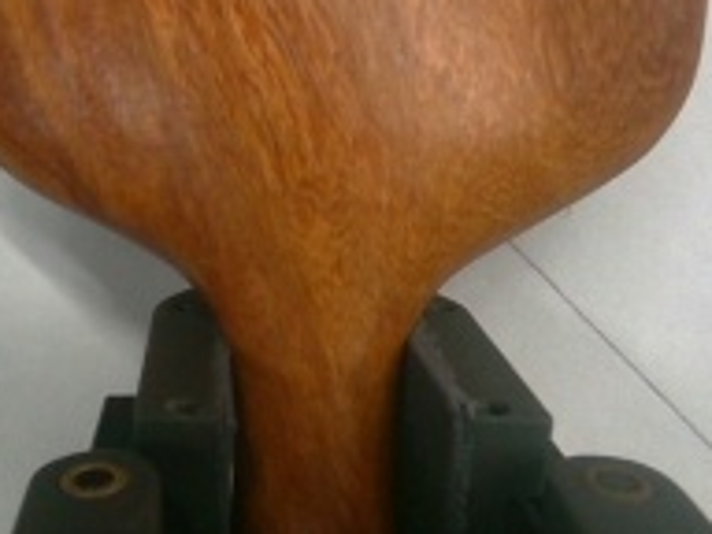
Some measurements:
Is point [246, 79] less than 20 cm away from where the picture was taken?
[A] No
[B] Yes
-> [B] Yes
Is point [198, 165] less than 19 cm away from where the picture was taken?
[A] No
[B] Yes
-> [B] Yes
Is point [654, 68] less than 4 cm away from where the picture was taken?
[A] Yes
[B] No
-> [B] No
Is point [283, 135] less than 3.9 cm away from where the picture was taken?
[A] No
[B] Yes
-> [A] No
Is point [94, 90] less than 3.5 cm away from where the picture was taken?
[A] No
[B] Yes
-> [A] No
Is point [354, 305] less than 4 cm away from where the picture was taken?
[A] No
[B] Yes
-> [A] No
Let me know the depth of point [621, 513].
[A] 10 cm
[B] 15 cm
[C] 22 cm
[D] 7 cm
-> [D] 7 cm
